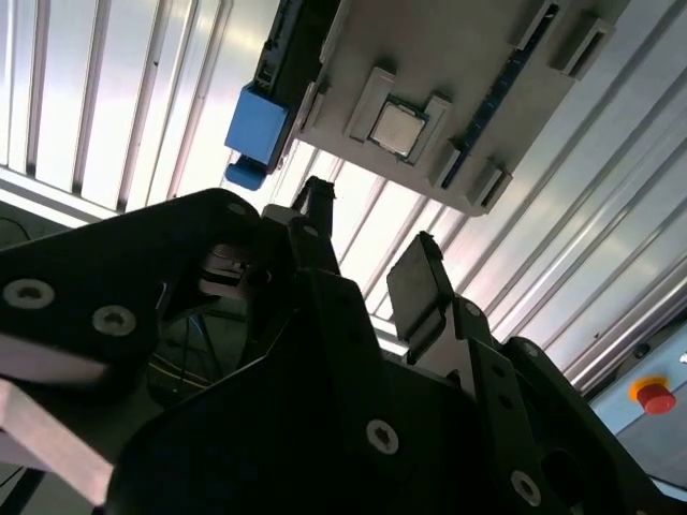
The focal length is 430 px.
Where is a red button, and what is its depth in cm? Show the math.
Pixel: (655, 397)
Edges: (643, 387), (667, 411)
Size in pixels = √((667 − 643)² + (411 − 387)²) = 34 px
Actual size ≈ 3.0 cm
Distance = focal length × actual size / size in pixels = 430 × 3.0 / 34 = 37.9 cm
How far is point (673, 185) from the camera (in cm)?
34.9
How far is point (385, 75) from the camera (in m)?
0.30
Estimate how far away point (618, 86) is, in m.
0.31
